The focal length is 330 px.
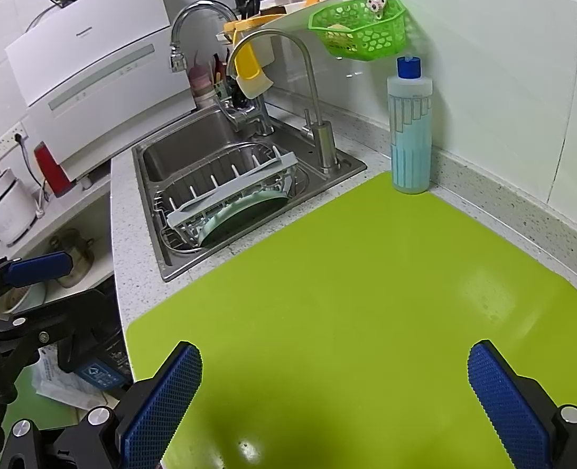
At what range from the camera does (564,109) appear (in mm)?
236

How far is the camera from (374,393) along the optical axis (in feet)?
0.925

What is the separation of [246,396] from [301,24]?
0.516 metres

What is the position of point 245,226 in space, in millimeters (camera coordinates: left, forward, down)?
(68, 517, -13)

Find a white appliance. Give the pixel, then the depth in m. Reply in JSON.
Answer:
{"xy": [89, 83], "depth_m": 0.814}

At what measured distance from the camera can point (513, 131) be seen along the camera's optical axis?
0.317 metres

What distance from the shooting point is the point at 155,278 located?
1.607 ft

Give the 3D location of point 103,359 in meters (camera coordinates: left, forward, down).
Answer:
(0.753, 1.075, 0.468)

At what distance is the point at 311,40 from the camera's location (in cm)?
61.3

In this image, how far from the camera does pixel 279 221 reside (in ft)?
1.681

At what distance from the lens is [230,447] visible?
0.274 meters

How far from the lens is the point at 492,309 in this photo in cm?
30.6

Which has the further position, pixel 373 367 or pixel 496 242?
pixel 496 242

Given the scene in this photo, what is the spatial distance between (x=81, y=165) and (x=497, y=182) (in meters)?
1.206

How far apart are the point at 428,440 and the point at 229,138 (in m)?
1.088

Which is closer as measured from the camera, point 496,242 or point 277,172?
point 496,242

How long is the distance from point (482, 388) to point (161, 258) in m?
0.515

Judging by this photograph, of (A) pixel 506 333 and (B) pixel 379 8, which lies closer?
(A) pixel 506 333
